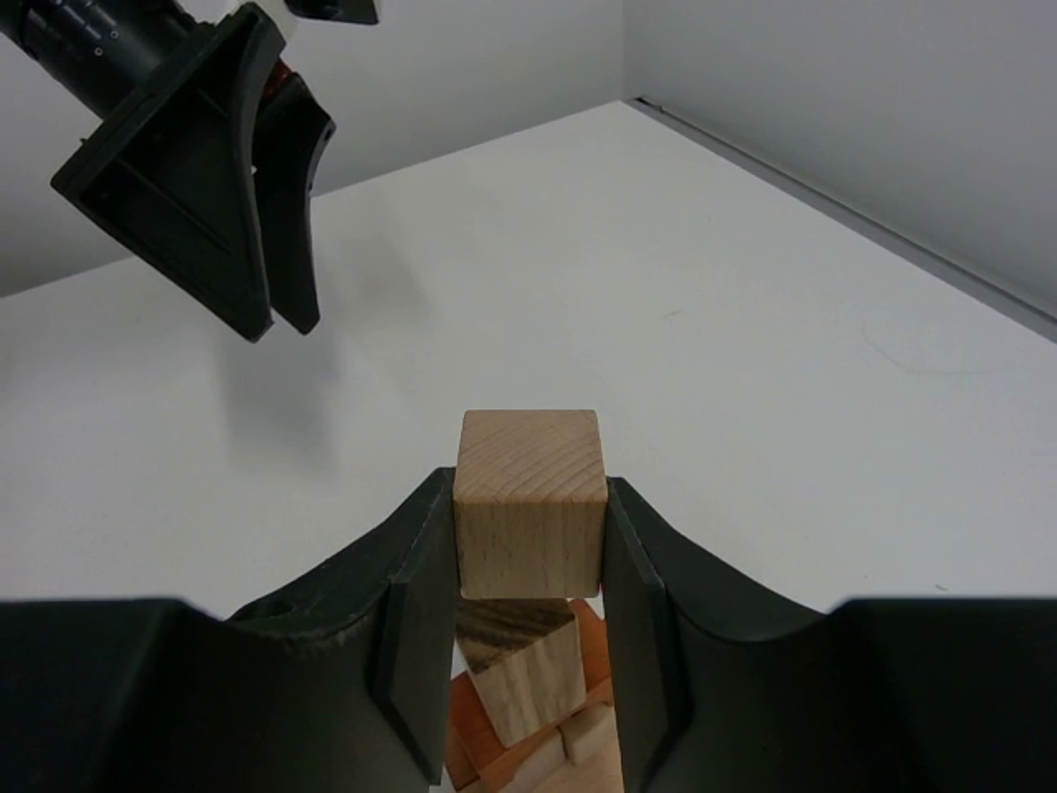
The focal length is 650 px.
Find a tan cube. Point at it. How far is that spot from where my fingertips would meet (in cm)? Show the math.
Where the fingertips would meet: at (528, 499), depth: about 14.9 cm
Tan cube: at (530, 471), depth: about 12.9 cm
Forward = object depth - fingertip depth = 12.9 - 14.9 = -2.0 cm
Right of the fingertips: about 0.1 cm
Down from the fingertips: about -0.8 cm
Total distance = sqrt(forward^2 + right^2 + down^2) = sqrt((-2.0)^2 + 0.1^2 + (-0.8)^2) = 2.2 cm
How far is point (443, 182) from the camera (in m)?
0.62
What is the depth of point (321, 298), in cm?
50.3
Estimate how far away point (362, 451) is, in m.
0.39
